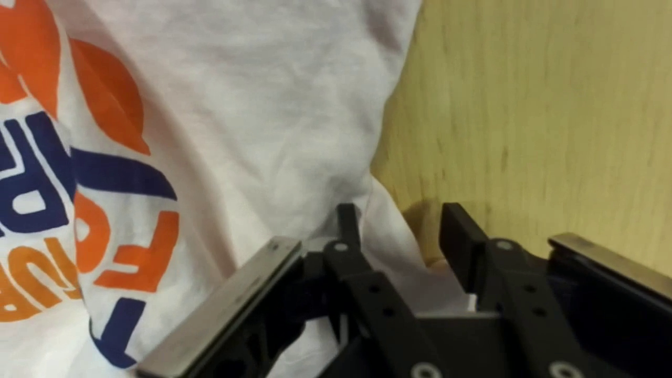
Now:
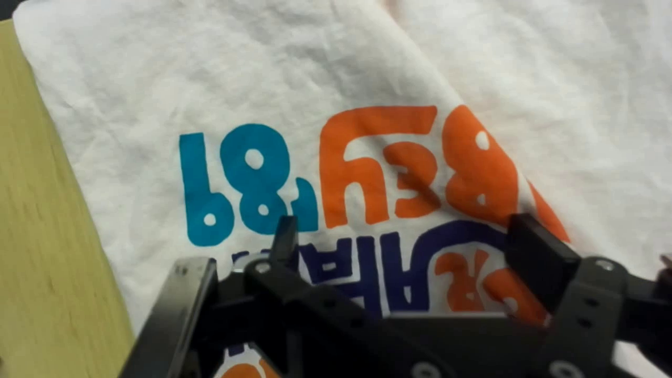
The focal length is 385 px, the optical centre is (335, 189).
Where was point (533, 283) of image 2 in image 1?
on the gripper
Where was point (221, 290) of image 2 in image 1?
on the gripper
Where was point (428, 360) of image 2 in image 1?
on the gripper
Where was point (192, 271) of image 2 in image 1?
on the gripper
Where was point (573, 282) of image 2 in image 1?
on the gripper
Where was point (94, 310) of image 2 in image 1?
out of view
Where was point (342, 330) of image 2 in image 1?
on the gripper
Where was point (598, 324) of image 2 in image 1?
on the gripper
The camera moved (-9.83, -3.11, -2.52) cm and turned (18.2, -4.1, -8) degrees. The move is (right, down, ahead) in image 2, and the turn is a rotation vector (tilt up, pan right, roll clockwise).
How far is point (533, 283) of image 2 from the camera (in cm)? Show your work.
Same point in image 1: it moves with the camera, so can't triangulate
Depth by eye ≈ 14.1 cm
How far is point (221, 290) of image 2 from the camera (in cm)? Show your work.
Same point in image 1: it moves with the camera, so can't triangulate
Depth by eye ≈ 11.2 cm
